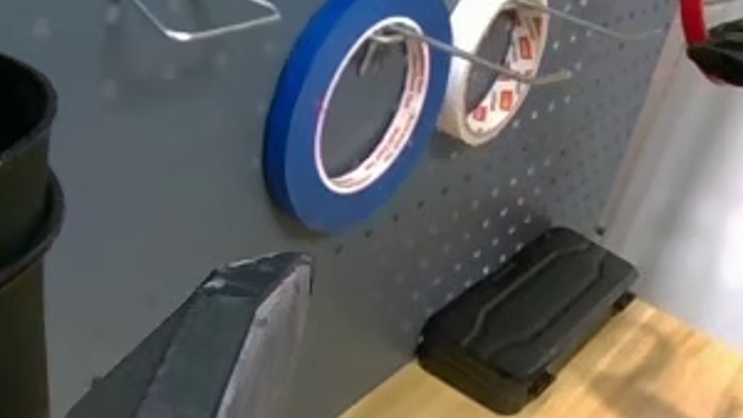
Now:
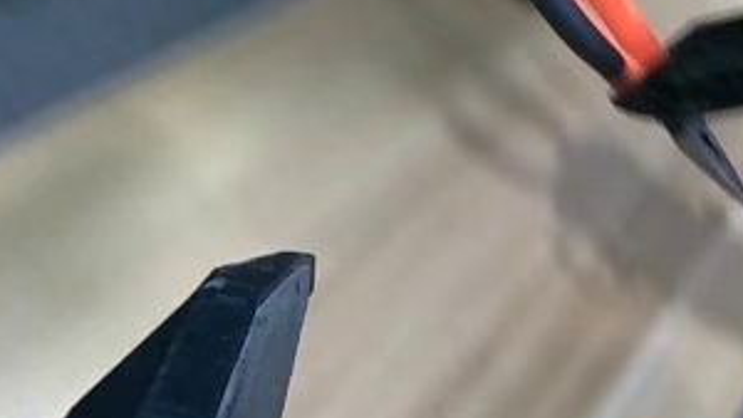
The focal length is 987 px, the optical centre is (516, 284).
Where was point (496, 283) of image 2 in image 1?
out of view
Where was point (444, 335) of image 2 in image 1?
out of view
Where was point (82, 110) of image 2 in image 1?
out of view
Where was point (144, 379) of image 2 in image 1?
on the gripper
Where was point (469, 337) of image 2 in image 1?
out of view
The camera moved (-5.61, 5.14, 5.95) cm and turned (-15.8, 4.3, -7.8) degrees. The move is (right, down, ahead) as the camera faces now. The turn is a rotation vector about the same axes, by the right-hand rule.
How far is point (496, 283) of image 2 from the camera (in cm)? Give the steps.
Same point in image 1: out of view, so can't triangulate
Depth ~ 44.0 cm
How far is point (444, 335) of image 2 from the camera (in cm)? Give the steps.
Same point in image 1: out of view, so can't triangulate
Depth ~ 41.1 cm
